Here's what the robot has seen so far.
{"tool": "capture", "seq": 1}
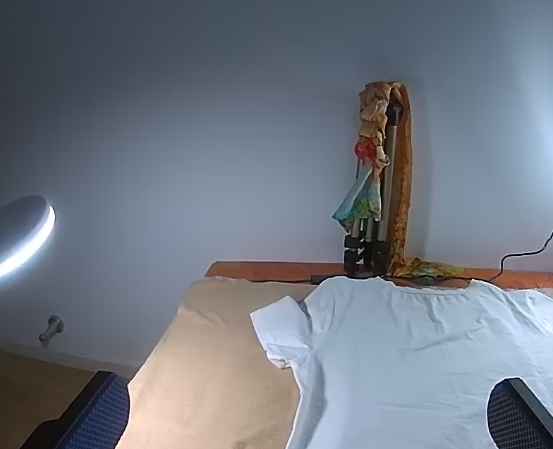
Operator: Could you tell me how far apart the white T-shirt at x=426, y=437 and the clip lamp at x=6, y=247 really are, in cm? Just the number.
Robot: 44.3
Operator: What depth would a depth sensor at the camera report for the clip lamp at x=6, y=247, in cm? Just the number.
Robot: 31.0
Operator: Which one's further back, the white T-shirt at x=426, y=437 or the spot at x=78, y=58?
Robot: spot at x=78, y=58
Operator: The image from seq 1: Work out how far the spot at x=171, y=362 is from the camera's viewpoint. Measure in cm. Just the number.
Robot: 54.2
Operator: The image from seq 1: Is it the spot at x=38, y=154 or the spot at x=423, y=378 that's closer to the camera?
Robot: spot at x=423, y=378
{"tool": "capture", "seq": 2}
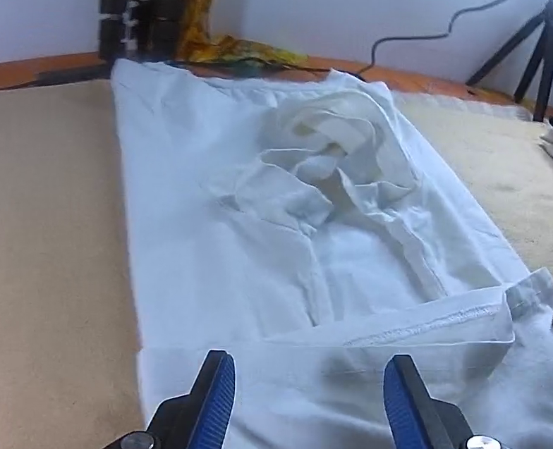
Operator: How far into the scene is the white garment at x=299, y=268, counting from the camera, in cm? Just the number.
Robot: 22.2
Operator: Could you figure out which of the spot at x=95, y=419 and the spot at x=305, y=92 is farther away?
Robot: spot at x=305, y=92
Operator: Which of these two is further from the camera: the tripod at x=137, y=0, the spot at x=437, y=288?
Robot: tripod at x=137, y=0
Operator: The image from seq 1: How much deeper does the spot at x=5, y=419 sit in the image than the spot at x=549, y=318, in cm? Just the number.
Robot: 31.3
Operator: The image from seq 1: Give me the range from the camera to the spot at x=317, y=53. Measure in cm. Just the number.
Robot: 66.2
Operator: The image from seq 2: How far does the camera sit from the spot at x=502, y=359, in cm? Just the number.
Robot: 18.9
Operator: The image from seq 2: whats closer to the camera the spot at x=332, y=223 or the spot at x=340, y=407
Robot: spot at x=340, y=407
